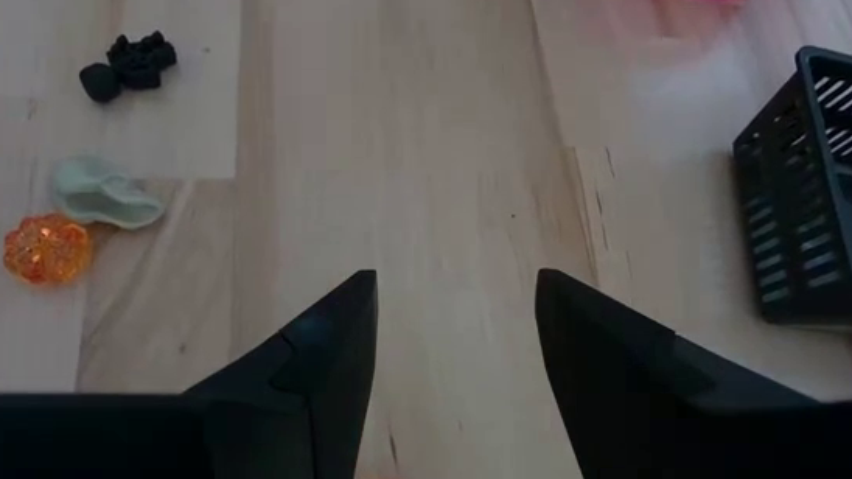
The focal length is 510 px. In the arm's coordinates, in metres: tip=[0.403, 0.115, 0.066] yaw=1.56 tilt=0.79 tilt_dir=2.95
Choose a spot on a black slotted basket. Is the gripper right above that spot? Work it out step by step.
Black slotted basket: at (817, 145)
Spot straight below the gripper: (395, 341)
Gap right in the image ≈ 0.145 m
Gap up in the image ≈ 0.067 m
Image right, in the arm's axes = (cos(yaw), sin(yaw)) = (cos(1.56), sin(1.56)) = (0.011, 1.000)
Image up, in the arm's axes = (-sin(yaw), cos(yaw)) = (-1.000, 0.011)
Move = gap right × image right + gap up × image up = 0.145 × (0.011, 1.000) + 0.067 × (-1.000, 0.011) = (-0.065, 0.146) m
Target = tip + move = (0.403, 0.115) + (-0.065, 0.146) = (0.338, 0.261) m
Length of the move = √((-0.065)² + 0.146²) = 0.160 m
Lined up (within 0.02 m)? 0.160 ≥ 0.02, so no
